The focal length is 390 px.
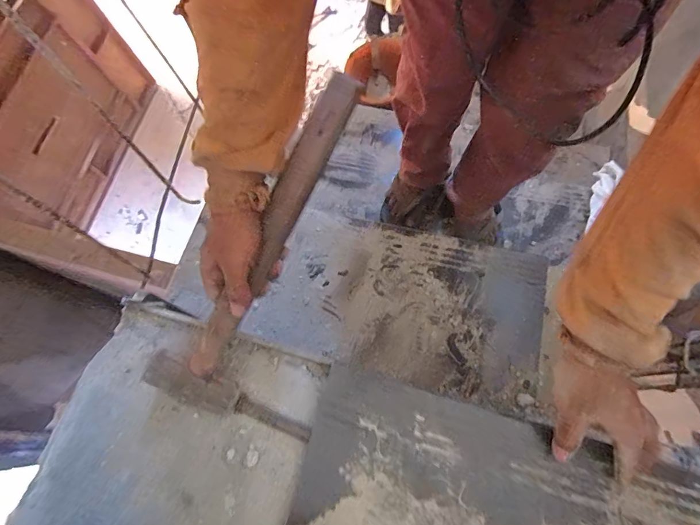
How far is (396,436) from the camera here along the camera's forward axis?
0.410 metres

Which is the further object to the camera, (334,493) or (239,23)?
(334,493)

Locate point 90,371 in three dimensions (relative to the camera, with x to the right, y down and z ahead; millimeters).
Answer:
(-304, 128, 459)

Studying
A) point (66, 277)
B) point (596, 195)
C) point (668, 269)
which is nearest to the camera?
point (668, 269)

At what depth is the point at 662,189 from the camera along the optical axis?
306 millimetres

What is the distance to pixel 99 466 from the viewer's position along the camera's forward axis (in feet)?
1.390

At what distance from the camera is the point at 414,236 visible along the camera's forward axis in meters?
0.716

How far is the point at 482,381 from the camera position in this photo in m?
0.624

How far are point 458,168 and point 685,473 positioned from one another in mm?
621

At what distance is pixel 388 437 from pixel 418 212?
59.4 centimetres

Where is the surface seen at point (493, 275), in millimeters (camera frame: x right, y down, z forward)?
(251, 23, 683)

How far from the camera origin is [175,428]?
0.440 m

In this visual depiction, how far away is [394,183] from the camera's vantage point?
928 mm

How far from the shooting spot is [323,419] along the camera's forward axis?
0.427 metres

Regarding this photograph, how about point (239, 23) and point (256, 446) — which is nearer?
point (239, 23)

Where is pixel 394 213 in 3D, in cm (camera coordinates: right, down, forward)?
(10.5, -11.4, 92.3)

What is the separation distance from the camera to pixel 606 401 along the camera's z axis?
343mm

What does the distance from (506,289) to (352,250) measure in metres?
0.277

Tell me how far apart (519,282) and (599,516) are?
374 millimetres

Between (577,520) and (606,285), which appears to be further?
(577,520)

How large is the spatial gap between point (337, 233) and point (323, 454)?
0.407 metres

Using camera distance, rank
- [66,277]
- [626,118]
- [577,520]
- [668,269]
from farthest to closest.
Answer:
[66,277] > [626,118] > [577,520] > [668,269]

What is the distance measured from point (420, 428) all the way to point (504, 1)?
50.0 centimetres
